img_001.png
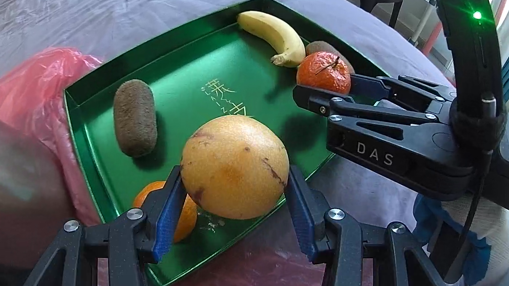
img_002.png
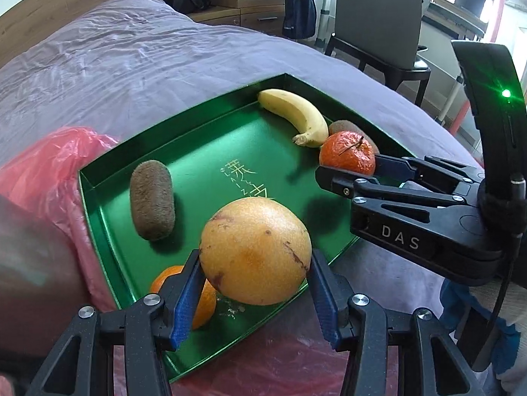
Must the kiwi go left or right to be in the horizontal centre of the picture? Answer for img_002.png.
right

